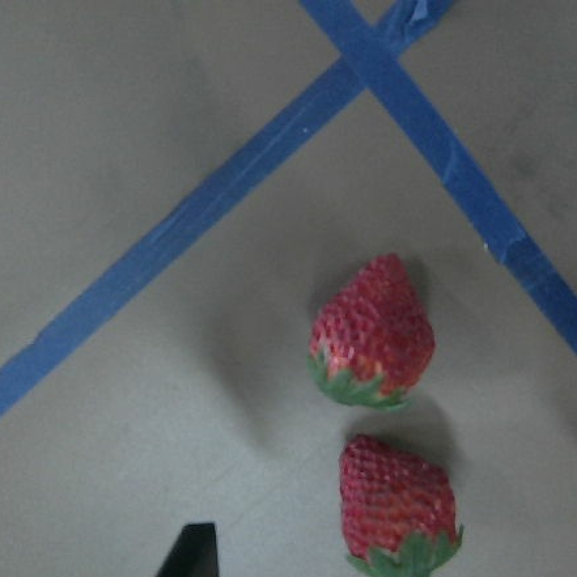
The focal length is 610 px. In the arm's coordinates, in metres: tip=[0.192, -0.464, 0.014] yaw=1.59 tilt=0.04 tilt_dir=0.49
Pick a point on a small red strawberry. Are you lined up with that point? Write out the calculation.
Small red strawberry: pixel (402, 535)
Going straight down, the gripper lands at: (396, 534)
Offset right in the image ≈ 0.001 m
Offset up in the image ≈ 0.005 m
Image right, in the arm's axes = (cos(yaw), sin(yaw)) = (cos(1.59), sin(1.59)) = (-0.019, 1.000)
Image up, in the arm's axes = (-sin(yaw), cos(yaw)) = (-1.000, -0.019)
Move = offset right * image right + offset up * image up = 0.001 * (-0.019, 1.000) + 0.005 * (-1.000, -0.019) = (-0.005, 0.001) m
New position = tip + move = (0.192, -0.464) + (-0.005, 0.001) = (0.187, -0.463) m
Distance to move = sqrt((-0.005)^2 + 0.001^2) = 0.005 m
Lined up (within 0.02 m)? 0.005 < 0.02, so yes
